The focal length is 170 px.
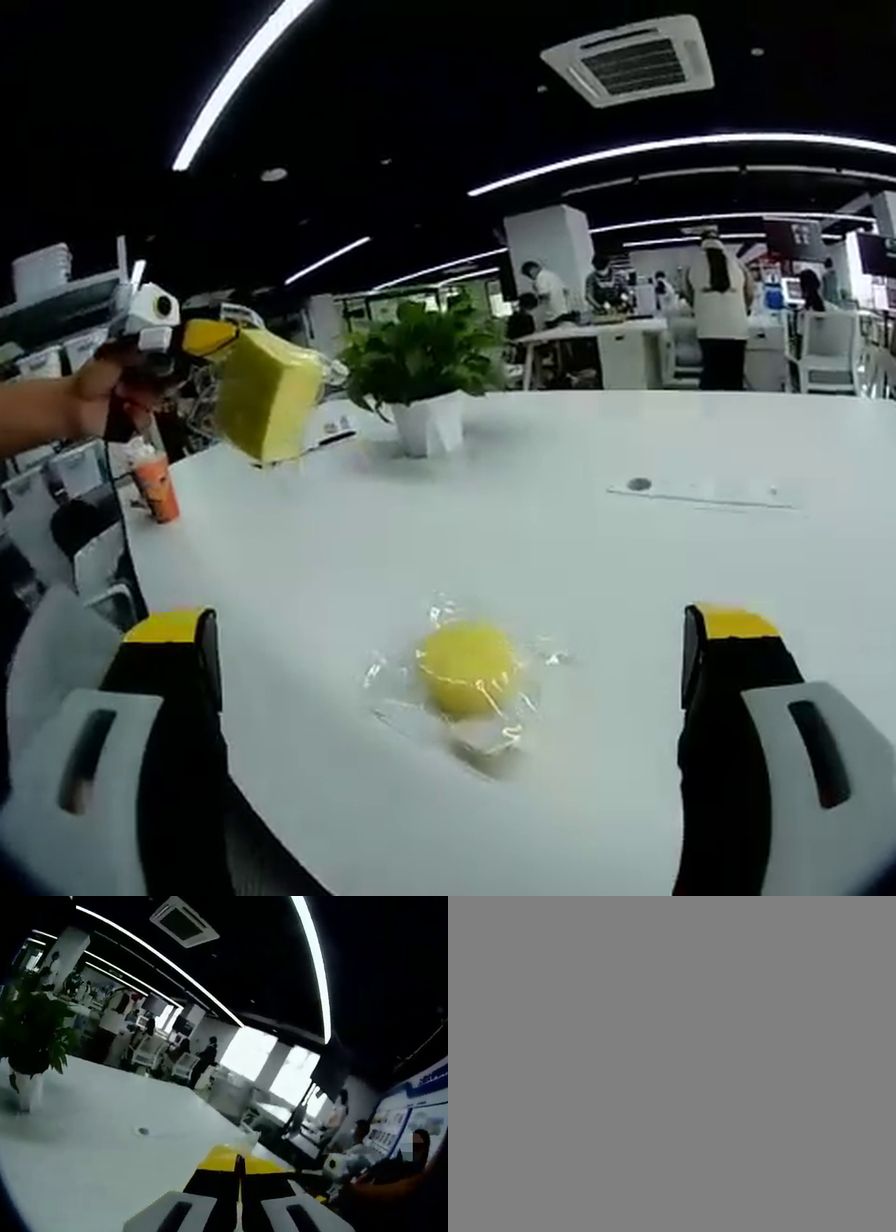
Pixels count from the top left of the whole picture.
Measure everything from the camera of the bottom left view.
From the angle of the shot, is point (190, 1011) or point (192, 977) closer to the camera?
point (192, 977)

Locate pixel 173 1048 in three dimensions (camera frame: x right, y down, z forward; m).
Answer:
(-1.140, -0.343, 3.618)

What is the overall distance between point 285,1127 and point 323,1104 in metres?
3.57

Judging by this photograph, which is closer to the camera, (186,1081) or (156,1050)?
(156,1050)

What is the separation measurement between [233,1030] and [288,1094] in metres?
3.07

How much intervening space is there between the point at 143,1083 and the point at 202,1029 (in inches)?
241.08

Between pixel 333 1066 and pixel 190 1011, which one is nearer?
pixel 333 1066

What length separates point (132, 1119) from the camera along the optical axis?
556 millimetres

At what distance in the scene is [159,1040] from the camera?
2.71 m

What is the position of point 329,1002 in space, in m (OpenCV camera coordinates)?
(1.422, -0.898, 1.846)

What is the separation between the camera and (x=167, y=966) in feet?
13.90

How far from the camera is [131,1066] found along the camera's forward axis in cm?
260.4

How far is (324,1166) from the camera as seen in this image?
29.1 cm

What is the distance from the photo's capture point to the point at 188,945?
82.66 inches

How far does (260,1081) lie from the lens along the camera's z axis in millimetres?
5114

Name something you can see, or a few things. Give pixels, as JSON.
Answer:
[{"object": "yellow block", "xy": [223, 1160]}, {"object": "white bench", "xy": [99, 1147]}, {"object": "potted plant", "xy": [31, 1042]}]

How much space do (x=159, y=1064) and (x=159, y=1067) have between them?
7.8cm

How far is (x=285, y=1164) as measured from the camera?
2.561 feet
